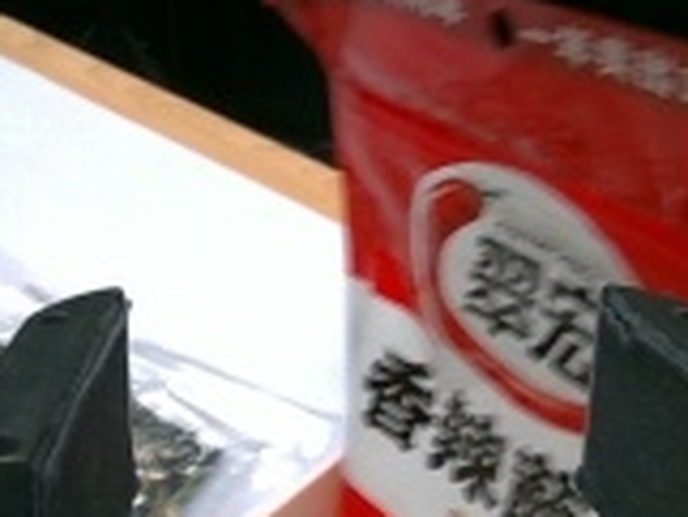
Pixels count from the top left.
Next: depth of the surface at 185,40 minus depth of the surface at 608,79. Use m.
approx. 1.556 m
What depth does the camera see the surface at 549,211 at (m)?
approx. 0.197 m
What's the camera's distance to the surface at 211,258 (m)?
approx. 0.488 m
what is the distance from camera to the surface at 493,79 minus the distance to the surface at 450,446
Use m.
approx. -0.062 m
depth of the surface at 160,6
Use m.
approx. 1.669 m
